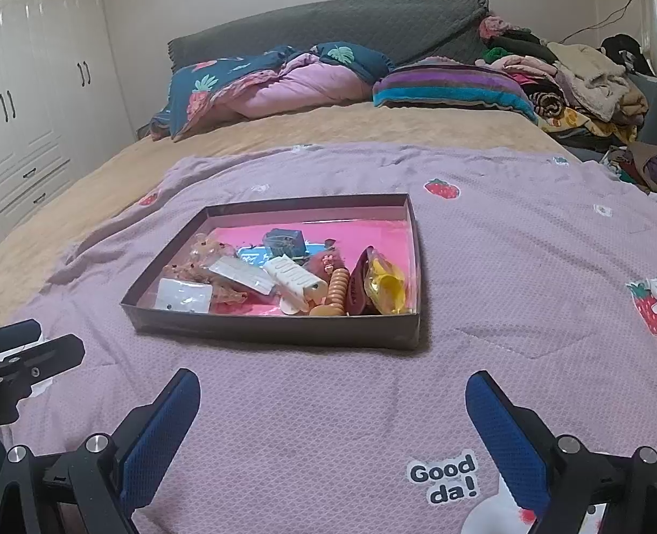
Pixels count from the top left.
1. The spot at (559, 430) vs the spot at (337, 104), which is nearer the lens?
spot at (559, 430)
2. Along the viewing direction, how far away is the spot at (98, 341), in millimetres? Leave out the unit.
312
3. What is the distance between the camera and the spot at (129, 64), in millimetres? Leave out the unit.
2054
